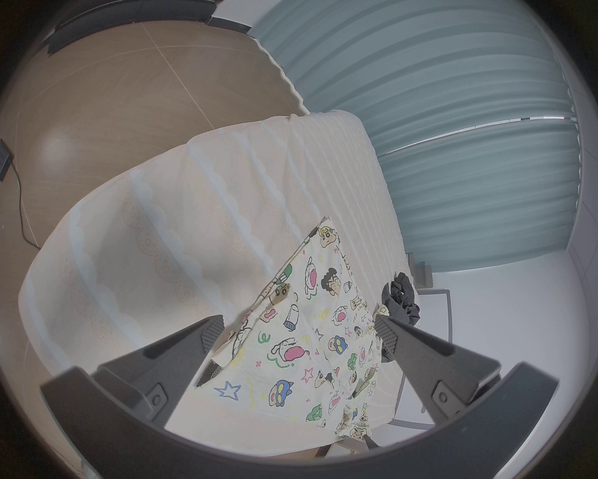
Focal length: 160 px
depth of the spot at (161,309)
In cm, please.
It's about 10.6 centimeters away.
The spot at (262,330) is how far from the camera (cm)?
16.4 centimeters from the camera.
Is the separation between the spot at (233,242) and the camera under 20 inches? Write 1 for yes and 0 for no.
1
